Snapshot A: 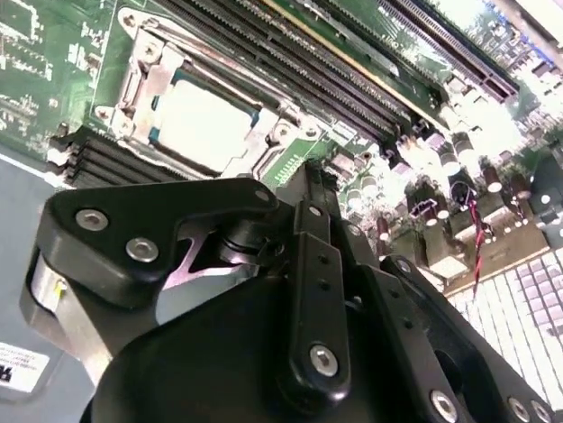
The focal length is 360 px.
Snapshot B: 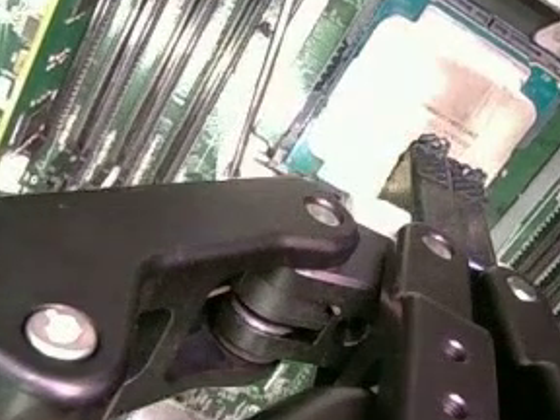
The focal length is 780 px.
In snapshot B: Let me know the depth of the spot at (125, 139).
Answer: Around 20 cm.
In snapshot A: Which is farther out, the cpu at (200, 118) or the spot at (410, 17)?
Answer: My answer is the cpu at (200, 118).
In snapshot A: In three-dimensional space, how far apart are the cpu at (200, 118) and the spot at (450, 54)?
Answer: Around 11 cm.
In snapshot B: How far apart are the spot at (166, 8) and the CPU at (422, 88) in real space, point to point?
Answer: approx 6 cm
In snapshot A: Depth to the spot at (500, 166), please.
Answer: 18 cm or so.
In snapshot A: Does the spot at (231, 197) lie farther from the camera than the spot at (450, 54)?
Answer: no
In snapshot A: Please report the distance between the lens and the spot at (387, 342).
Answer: Around 8 cm.
